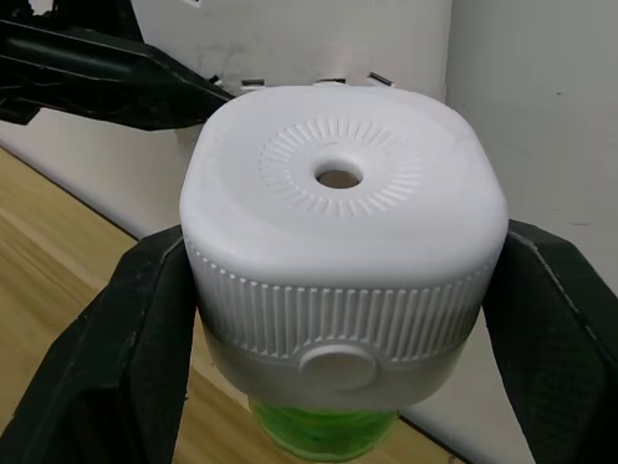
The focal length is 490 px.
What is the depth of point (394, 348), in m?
0.078
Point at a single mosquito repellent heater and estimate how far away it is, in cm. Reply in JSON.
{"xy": [343, 223], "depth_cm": 7.5}
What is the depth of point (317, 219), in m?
0.076
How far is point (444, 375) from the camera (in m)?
0.087
